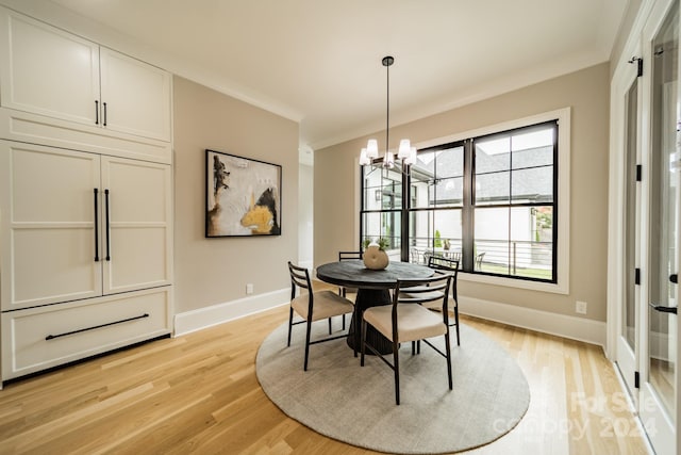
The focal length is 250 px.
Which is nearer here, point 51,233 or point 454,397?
point 454,397

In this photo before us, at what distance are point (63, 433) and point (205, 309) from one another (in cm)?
148

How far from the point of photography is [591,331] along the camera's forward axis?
2.48m

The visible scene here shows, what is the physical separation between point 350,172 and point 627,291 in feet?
12.2

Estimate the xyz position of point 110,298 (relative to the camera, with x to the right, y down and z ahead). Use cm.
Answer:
(-209, 65, 228)

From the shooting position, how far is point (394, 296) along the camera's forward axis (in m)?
1.68

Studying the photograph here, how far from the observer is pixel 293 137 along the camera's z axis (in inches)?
152

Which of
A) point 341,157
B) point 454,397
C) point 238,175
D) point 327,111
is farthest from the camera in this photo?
point 341,157

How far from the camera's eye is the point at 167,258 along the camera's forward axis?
2611 mm

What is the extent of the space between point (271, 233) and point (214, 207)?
2.77 ft

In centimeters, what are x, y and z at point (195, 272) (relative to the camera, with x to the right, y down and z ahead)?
(-163, 50, 284)

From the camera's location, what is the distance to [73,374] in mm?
1995

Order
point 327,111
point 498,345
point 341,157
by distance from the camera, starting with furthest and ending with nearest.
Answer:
point 341,157
point 327,111
point 498,345

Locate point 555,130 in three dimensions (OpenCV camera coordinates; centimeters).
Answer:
(233, -105, 272)

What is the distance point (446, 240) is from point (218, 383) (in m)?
3.22

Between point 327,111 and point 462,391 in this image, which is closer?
point 462,391

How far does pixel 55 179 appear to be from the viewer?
6.63 feet

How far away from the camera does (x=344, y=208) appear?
4809mm

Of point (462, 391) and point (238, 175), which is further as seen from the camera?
point (238, 175)

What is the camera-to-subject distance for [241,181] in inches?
125

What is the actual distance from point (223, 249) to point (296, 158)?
175cm

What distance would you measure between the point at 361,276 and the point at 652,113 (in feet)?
6.74

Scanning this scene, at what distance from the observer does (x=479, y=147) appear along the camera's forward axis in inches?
129
